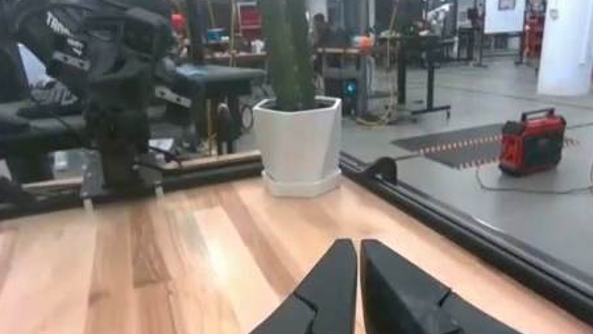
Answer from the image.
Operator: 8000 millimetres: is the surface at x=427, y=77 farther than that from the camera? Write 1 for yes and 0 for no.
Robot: 0
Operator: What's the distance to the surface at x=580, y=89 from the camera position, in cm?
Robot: 443.2 centimetres.
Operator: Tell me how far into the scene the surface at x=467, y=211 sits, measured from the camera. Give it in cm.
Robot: 247.3 centimetres.
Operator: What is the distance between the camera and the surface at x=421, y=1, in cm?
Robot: 463.2 centimetres.
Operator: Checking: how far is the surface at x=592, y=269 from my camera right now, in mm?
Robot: 1840 millimetres.
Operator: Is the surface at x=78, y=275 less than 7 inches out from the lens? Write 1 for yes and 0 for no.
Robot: 0
